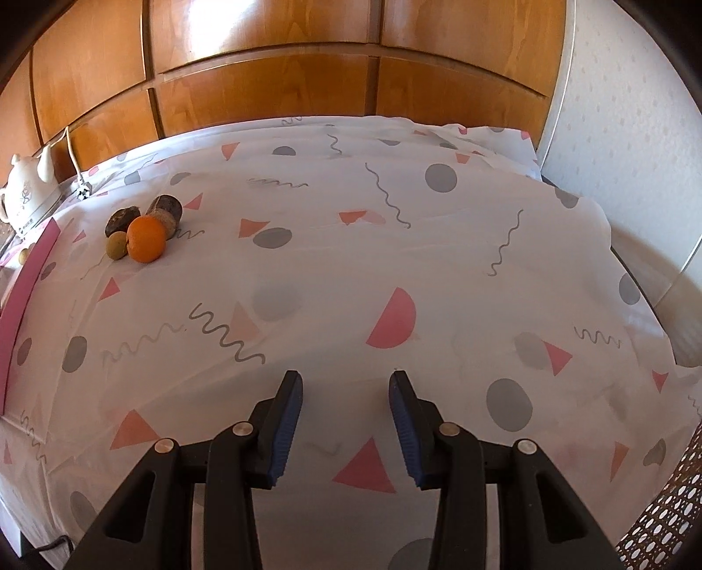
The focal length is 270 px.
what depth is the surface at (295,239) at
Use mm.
198 millimeters
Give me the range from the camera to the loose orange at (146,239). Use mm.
164 millimeters
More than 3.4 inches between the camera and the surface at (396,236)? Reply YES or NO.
YES
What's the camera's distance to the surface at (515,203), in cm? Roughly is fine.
20 centimeters
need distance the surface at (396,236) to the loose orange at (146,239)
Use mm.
199 millimeters
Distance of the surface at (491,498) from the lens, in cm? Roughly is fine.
9 centimeters
